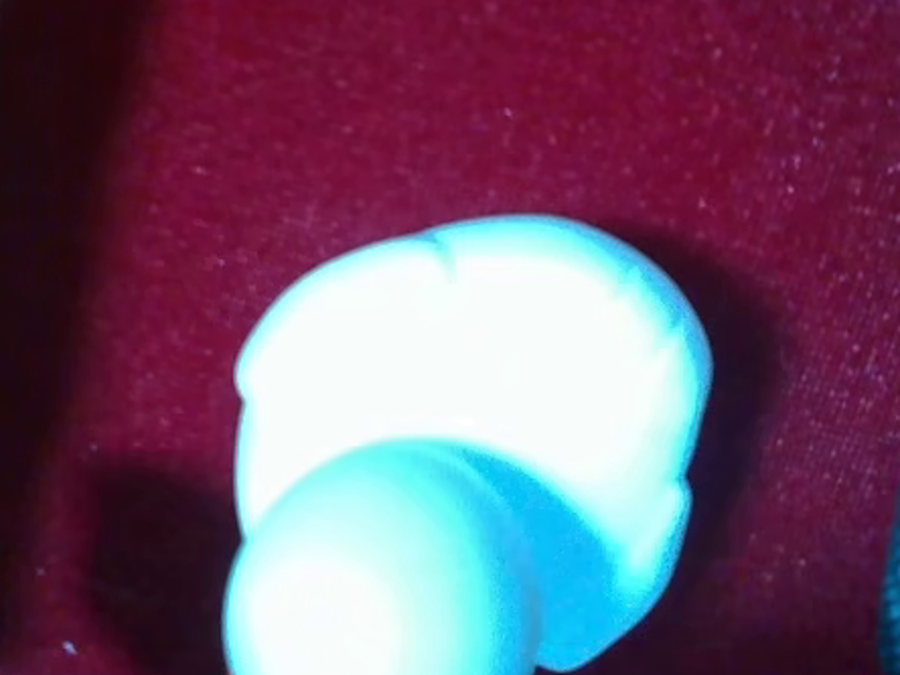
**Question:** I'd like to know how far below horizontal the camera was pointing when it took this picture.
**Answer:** 75°

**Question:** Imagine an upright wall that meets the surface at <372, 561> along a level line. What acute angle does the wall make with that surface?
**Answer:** 58°

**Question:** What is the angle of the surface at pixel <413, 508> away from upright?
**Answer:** 26°

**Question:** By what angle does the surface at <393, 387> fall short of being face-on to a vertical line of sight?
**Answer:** 12°

